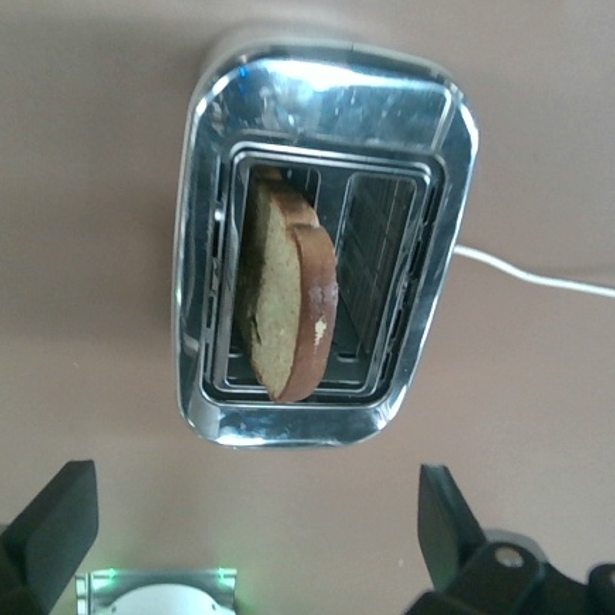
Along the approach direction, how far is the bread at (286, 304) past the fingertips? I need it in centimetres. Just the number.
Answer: 11.5
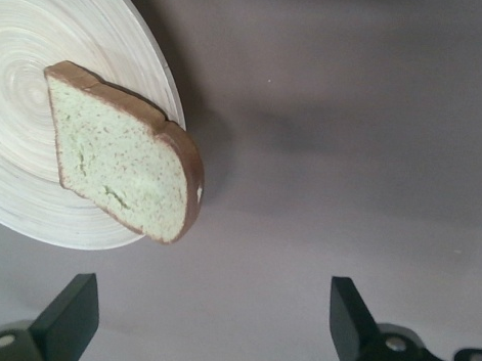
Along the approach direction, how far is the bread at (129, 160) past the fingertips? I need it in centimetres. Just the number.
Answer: 13.0
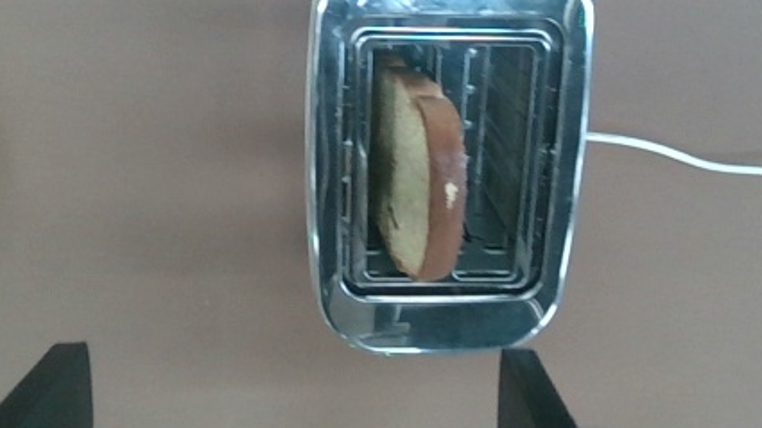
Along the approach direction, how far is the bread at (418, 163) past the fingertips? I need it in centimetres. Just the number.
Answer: 18.9
